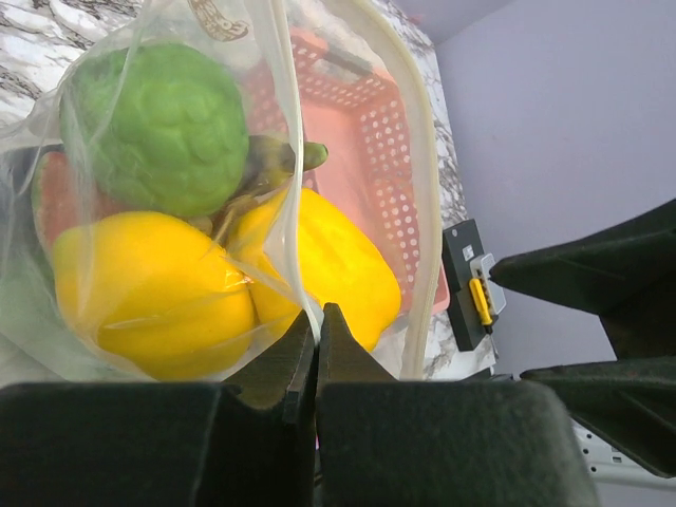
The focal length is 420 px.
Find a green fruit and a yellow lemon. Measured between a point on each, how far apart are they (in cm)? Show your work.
Green fruit: at (172, 147), depth ≈ 15.8 cm
Yellow lemon: at (146, 290), depth ≈ 15.2 cm
Difference in the image plane ≈ 5.5 cm
Depth difference = 15.8 − 15.2 = 0.6 cm
Distance = √(difference in the image plane² + depth difference²) = √(5.5² + 0.6²) = 5.5 cm
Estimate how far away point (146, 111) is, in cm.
15.4
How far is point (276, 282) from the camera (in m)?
0.165
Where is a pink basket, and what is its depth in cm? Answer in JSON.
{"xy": [351, 100], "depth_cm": 52.8}
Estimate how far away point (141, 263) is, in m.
0.153
